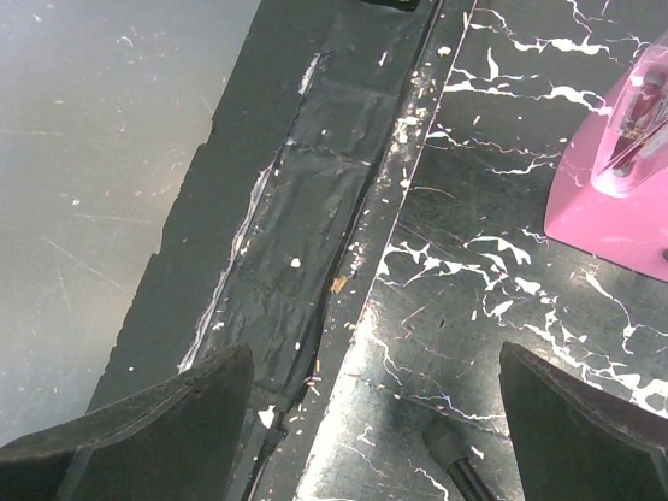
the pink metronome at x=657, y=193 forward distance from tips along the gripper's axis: 77mm
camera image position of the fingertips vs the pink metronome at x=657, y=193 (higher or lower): lower
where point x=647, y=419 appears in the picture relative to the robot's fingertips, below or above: below
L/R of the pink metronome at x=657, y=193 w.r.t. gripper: right
